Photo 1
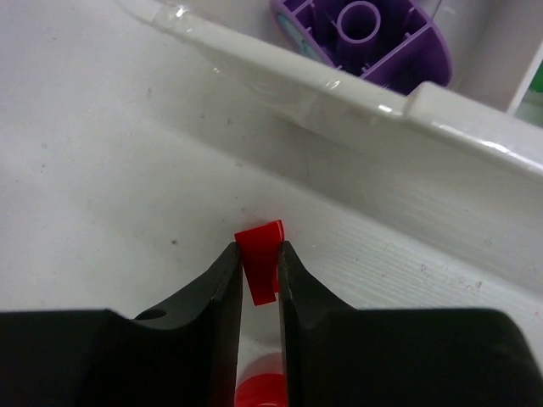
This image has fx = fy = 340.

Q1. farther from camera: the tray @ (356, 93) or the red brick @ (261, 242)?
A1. The red brick.

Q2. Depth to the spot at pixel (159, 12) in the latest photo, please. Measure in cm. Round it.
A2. Around 6 cm.

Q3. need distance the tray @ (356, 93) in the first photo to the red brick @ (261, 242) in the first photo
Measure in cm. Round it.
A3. Around 9 cm.

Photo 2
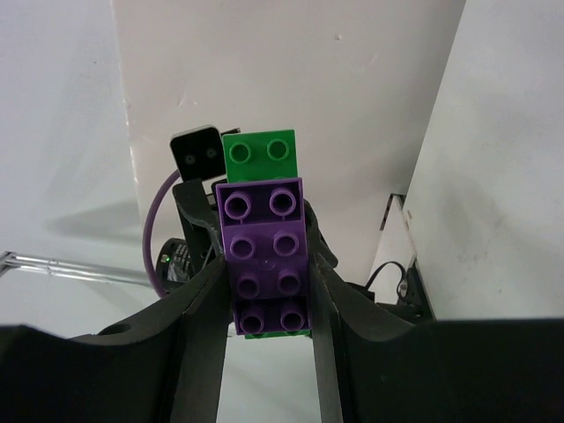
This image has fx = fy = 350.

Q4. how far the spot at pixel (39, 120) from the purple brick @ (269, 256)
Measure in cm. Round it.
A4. Around 84 cm.

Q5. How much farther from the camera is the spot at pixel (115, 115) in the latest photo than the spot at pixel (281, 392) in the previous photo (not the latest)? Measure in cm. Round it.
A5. 59 cm.

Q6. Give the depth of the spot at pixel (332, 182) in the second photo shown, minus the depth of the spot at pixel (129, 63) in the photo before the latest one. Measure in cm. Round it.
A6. 55 cm.

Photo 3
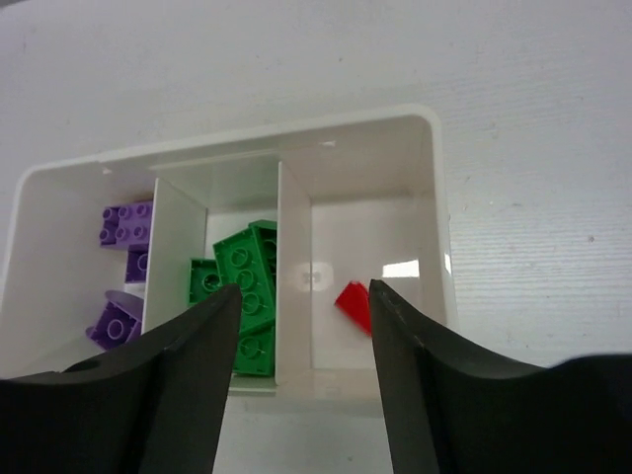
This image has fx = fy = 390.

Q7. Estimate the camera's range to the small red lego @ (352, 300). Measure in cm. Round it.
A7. Around 26 cm.

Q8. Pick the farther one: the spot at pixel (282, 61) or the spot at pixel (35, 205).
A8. The spot at pixel (282, 61).

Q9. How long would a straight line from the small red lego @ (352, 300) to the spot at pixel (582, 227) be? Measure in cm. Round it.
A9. Around 15 cm.

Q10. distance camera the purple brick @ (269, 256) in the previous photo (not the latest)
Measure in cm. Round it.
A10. Around 14 cm.

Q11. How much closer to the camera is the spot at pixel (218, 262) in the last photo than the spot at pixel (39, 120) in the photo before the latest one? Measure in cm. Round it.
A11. 50 cm.

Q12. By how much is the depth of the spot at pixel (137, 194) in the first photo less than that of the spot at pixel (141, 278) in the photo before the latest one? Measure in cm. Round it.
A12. 66 cm.

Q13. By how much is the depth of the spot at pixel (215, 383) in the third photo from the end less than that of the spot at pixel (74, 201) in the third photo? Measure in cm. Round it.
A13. 21 cm.

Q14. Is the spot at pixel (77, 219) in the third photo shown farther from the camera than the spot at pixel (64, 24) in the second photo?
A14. No.

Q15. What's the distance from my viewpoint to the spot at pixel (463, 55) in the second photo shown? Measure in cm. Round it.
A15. Around 45 cm.

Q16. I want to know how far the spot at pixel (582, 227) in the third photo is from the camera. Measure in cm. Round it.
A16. Around 24 cm.

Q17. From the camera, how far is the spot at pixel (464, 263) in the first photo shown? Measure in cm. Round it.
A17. Around 14 cm.

